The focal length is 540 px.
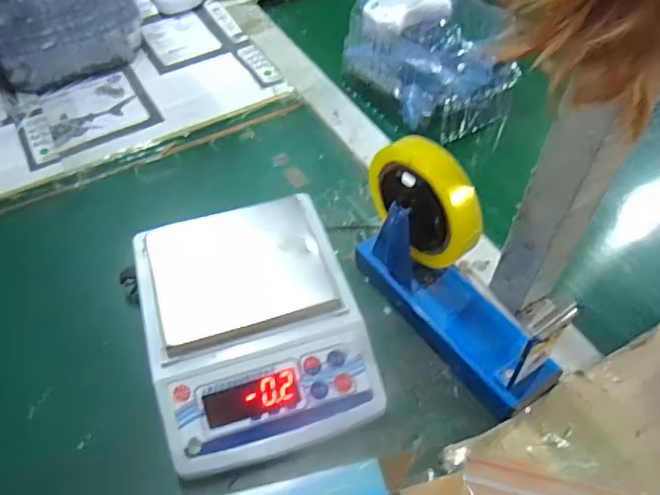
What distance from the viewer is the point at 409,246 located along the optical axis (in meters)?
0.455

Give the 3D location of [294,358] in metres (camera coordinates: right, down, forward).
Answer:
(-0.028, 0.089, 0.427)

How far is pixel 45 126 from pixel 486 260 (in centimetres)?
56.9

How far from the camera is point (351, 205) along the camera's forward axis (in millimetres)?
601

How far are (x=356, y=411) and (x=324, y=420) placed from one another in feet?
0.087

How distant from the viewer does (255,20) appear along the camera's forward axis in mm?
836

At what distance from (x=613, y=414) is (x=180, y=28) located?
0.772m

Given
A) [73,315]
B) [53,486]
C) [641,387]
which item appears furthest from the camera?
[73,315]

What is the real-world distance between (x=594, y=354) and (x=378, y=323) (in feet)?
0.634

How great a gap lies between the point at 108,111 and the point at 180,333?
1.351ft

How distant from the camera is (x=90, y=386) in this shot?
1.520ft

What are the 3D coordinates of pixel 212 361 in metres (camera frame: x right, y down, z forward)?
(-0.093, 0.090, 0.419)

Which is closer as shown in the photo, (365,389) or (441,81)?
(365,389)

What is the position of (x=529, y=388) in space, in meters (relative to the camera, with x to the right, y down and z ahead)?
(0.159, 0.112, 0.430)

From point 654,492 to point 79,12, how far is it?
791 mm

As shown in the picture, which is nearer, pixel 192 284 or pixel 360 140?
pixel 192 284

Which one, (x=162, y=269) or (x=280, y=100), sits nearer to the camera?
(x=162, y=269)

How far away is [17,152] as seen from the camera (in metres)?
0.653

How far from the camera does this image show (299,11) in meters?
0.894

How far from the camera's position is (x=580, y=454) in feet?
1.370

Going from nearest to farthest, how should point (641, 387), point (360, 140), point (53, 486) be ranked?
point (53, 486)
point (641, 387)
point (360, 140)

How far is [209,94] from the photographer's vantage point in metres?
0.721

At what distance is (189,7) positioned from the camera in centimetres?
86.4
